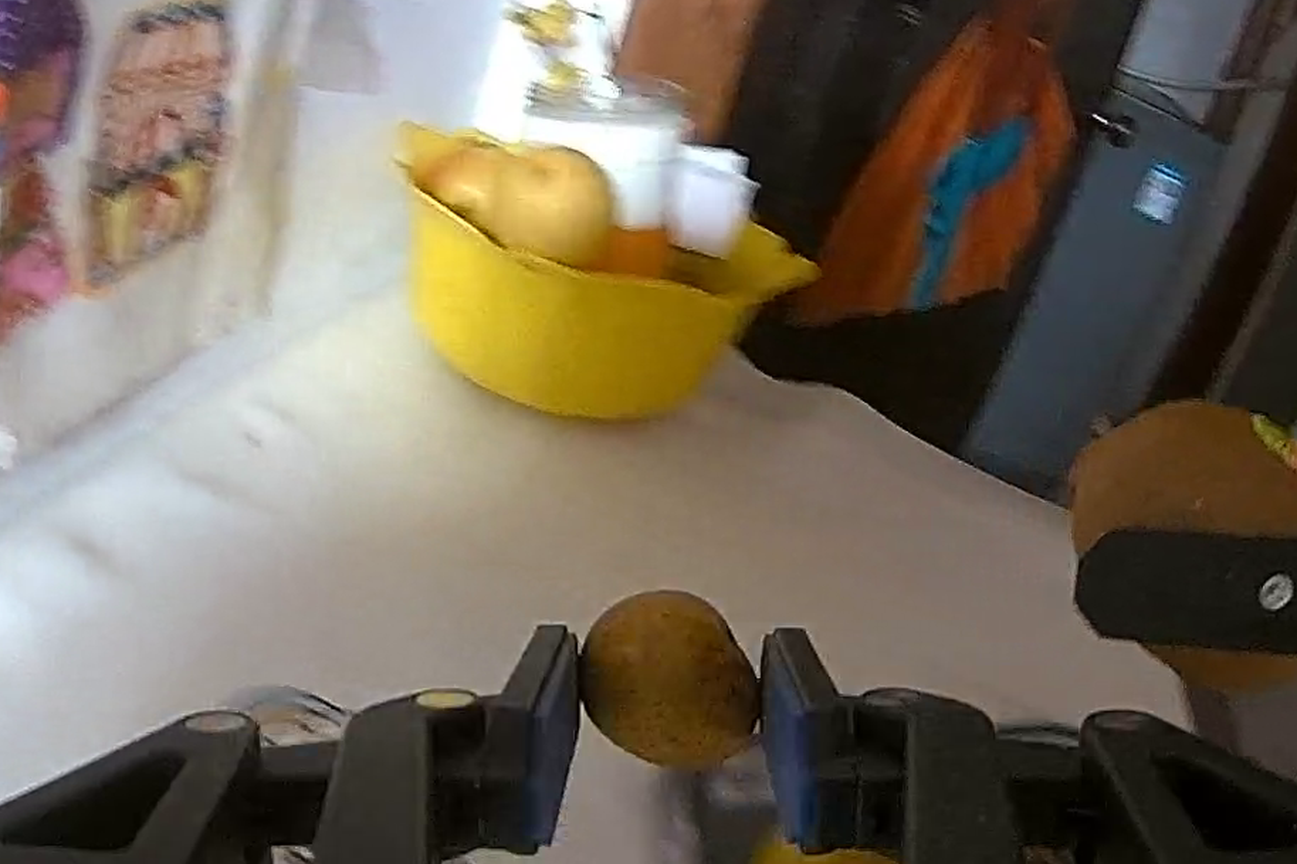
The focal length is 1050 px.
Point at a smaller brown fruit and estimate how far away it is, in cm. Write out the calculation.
Location: (670, 678)
Edges: (670, 590), (670, 769)
Size in pixels = 769 - 590 = 179 px
Real size: about 2.6 cm
Distance = focal length * real size / size in pixels = 1050 * 2.6 / 179 = 15.3 cm
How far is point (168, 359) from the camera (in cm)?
39.9
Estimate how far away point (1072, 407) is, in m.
2.03
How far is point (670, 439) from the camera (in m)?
0.55
